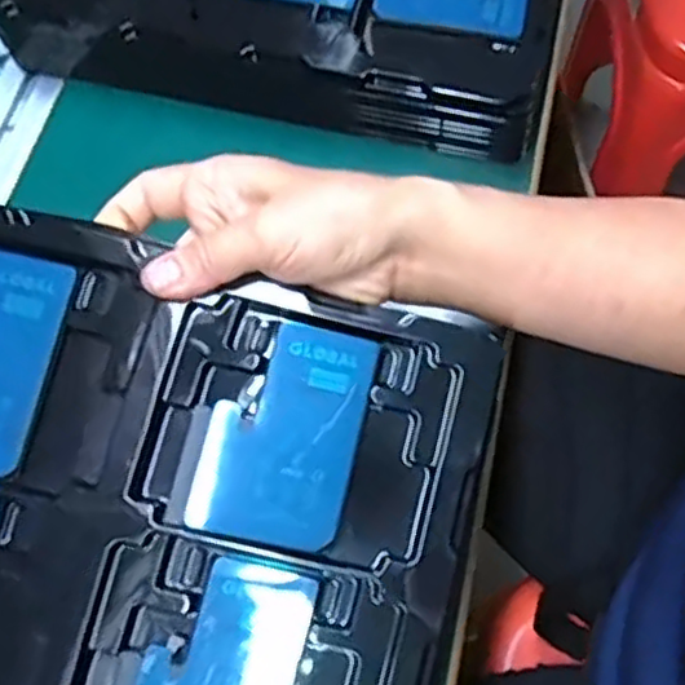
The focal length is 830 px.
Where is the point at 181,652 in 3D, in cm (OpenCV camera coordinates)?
(-6.1, 12.2, 34.7)

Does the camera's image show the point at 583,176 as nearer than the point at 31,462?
No

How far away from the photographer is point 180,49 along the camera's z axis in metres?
0.491

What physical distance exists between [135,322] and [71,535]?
90 millimetres

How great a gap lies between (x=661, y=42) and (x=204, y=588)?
76.2 centimetres

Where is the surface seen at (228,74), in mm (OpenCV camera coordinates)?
(-63, -156, 495)

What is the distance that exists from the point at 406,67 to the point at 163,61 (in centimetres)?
14.3

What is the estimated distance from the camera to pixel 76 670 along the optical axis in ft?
1.152

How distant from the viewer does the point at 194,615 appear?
350mm

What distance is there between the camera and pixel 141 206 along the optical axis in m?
0.382

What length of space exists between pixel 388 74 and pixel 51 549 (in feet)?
0.965

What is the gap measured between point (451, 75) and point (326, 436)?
234mm

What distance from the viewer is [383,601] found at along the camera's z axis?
339 millimetres

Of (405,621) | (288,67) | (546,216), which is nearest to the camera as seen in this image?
(405,621)

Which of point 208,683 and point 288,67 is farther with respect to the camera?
point 288,67

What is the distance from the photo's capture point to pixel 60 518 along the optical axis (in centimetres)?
35.9

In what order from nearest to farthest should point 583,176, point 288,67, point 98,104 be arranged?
point 288,67, point 98,104, point 583,176

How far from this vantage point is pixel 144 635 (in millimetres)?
350

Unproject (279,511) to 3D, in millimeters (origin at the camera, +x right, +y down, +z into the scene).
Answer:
(-23, 68, 349)

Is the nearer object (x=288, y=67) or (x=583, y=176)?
(x=288, y=67)

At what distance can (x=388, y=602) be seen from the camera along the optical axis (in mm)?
339

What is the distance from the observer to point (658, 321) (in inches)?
15.35
